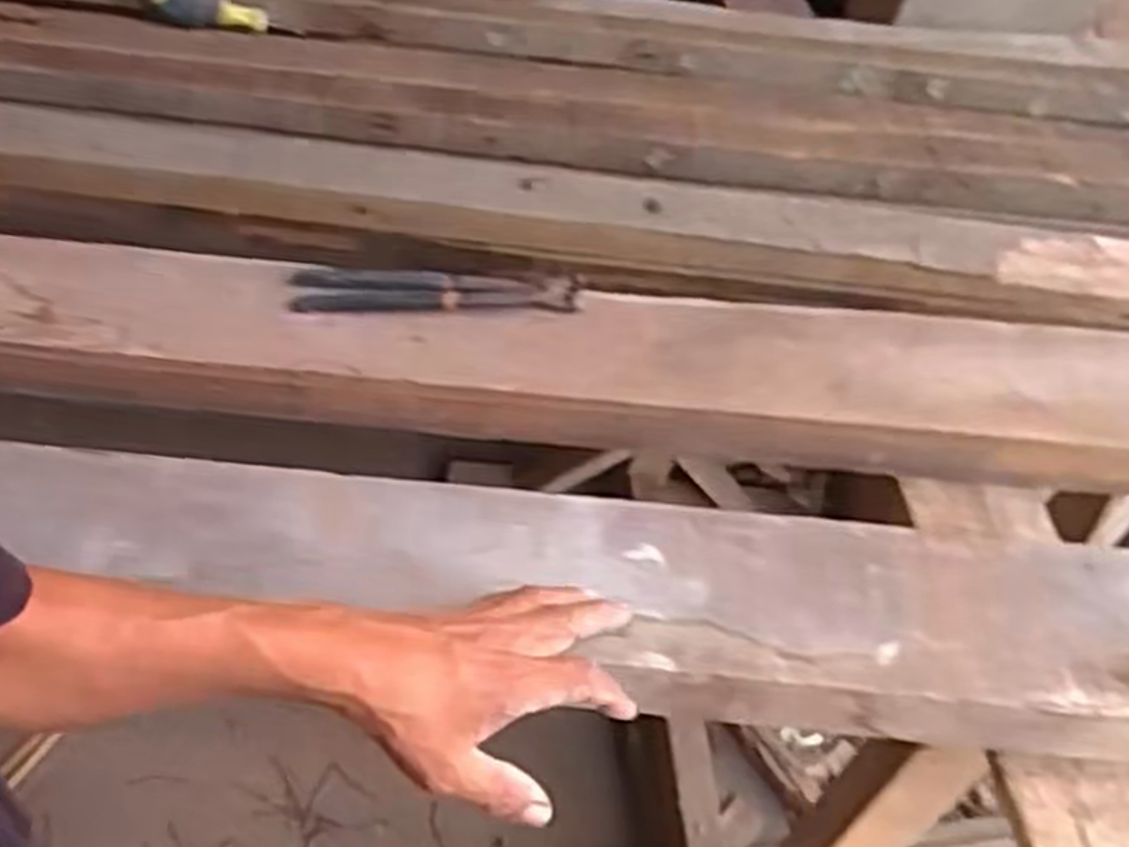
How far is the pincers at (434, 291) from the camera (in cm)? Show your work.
Edges: (289, 291), (581, 291)
Real size ~ 22.6 cm
Apparent size = 581 - 289 = 292 px
Focal length ~ 1090 px
Depth = focal length * real size / apparent size = 1090 * 22.6 / 292 = 84.4 cm
